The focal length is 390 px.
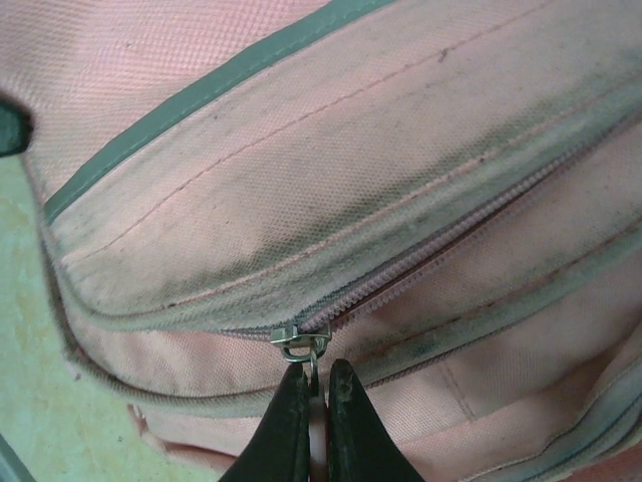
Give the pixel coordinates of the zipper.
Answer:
[451, 236]

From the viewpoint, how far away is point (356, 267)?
145mm

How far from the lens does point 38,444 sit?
287 mm

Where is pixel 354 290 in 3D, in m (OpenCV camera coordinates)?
(0.012, 0.019, 0.145)

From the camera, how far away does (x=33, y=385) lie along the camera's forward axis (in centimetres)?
29.9

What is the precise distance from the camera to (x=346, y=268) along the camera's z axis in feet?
0.476

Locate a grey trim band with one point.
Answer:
(202, 95)

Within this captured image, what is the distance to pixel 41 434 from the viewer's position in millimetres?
288

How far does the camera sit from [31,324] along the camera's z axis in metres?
0.311

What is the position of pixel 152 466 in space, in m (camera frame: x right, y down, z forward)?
(-0.107, 0.142, 0.244)

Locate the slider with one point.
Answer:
[302,336]

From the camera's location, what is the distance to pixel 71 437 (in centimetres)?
27.6

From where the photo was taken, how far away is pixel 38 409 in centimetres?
29.3
